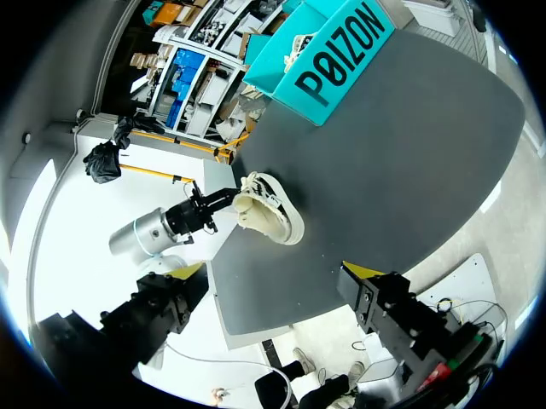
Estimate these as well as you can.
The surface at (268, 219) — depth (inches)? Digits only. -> 16.3
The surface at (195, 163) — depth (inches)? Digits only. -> 87.6
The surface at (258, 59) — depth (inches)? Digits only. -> 17.5
